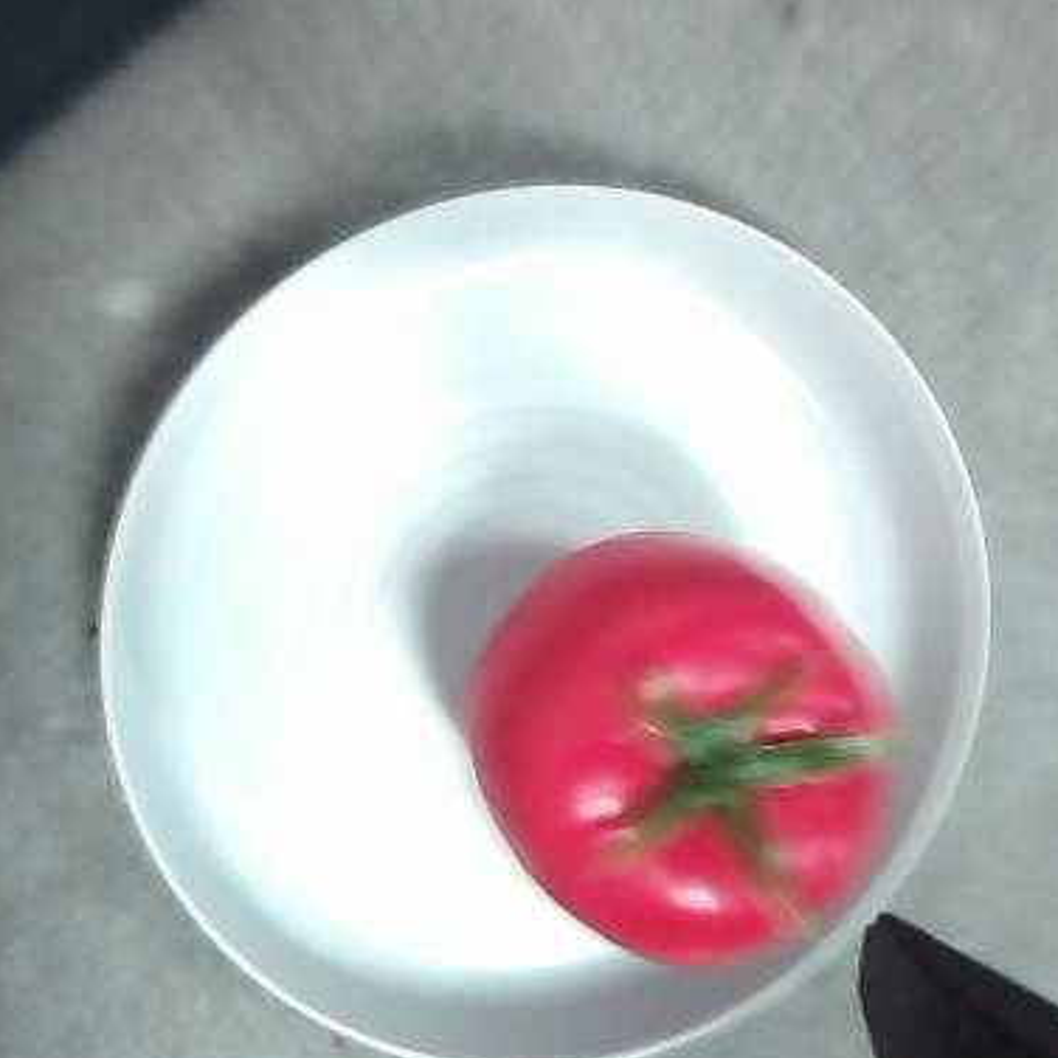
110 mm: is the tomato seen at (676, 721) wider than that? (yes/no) no
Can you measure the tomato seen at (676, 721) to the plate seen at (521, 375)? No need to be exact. I get 0.09 m.
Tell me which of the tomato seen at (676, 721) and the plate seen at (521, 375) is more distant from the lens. It would be the plate.
